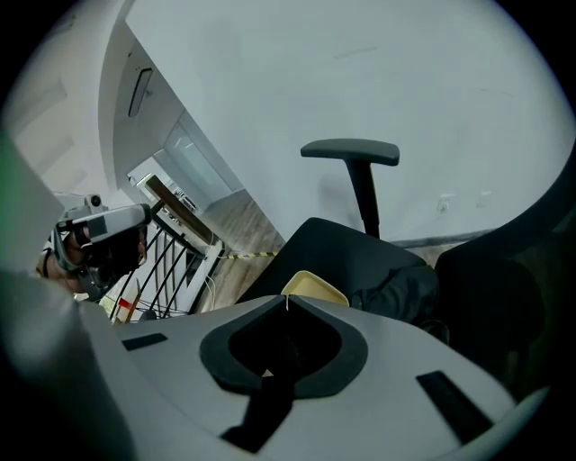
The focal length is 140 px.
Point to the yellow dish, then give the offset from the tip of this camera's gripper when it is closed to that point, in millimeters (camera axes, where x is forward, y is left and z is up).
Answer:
(315, 287), offset (268, -96, -114)

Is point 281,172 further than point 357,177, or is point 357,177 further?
point 281,172

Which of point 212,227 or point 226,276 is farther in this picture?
point 212,227

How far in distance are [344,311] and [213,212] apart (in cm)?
373.9

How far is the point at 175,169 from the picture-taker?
3241 mm

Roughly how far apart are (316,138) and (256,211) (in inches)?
70.62

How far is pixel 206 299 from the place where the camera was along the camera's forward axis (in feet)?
4.389

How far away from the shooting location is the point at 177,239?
54.15 inches

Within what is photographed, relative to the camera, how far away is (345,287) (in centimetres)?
35.9

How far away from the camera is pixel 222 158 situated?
617mm

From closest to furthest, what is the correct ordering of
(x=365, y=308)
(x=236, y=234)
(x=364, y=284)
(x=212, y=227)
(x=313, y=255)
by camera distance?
(x=365, y=308)
(x=364, y=284)
(x=313, y=255)
(x=236, y=234)
(x=212, y=227)

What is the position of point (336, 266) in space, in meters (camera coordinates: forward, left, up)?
(0.409, -0.163, -0.116)

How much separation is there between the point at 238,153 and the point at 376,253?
2.295 feet

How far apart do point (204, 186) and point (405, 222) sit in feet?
15.167

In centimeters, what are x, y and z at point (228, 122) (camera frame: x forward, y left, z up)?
(46.4, 24.1, 46.3)

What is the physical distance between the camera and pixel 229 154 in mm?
595

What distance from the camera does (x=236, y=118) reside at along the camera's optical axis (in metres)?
0.449

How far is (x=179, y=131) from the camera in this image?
7.905 ft
